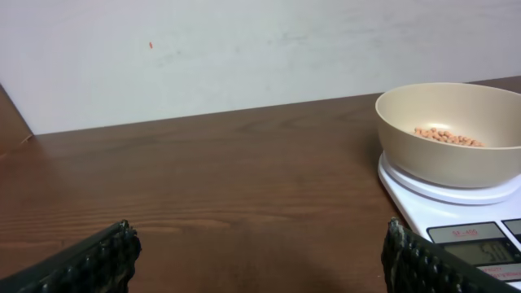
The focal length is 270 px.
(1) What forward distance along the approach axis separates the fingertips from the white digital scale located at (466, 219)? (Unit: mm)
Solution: roughly 130 mm
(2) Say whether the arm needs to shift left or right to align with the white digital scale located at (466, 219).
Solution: right
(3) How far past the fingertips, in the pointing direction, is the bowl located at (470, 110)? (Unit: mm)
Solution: roughly 250 mm
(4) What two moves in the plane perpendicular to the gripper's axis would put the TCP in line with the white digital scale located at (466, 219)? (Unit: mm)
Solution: right by 201 mm / down by 105 mm
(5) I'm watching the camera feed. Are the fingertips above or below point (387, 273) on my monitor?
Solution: above
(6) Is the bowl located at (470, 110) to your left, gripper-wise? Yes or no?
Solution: no
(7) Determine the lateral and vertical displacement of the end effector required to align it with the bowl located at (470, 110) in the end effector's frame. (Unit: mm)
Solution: right by 266 mm / down by 33 mm
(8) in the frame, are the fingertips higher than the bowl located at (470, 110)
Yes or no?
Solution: no
